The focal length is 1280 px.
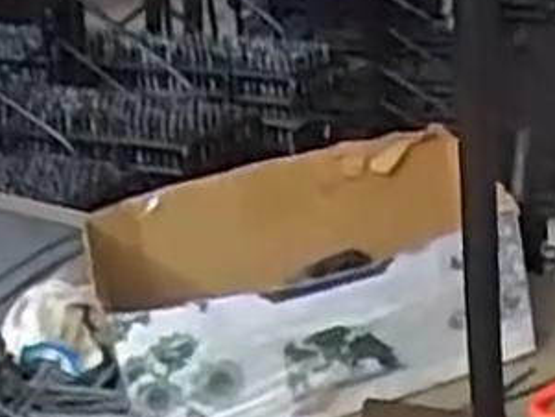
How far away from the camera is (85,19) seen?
1.924 metres

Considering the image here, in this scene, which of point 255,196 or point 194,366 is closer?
point 194,366

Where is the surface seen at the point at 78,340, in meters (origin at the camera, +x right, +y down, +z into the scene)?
(-0.152, 0.101, 0.982)

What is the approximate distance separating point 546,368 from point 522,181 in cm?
153.9

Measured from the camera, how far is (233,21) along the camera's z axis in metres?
2.255

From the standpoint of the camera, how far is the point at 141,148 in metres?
1.537

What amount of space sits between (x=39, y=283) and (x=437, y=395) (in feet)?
1.179

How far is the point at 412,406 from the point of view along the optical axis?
32.00 inches

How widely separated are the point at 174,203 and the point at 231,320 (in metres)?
0.195

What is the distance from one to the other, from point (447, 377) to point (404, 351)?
39mm

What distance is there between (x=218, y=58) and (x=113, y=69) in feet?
0.549

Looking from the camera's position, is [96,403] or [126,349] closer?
[126,349]

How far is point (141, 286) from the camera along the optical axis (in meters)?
1.020

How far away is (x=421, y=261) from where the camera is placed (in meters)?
0.808

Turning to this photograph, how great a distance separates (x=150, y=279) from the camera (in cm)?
101.8

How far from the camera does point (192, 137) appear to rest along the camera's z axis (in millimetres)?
1567

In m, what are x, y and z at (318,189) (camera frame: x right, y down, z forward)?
(0.031, -0.015, 0.990)

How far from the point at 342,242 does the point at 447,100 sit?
1571 mm

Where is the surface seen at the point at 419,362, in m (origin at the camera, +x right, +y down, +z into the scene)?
(0.095, 0.103, 0.854)

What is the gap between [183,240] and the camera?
3.281 ft
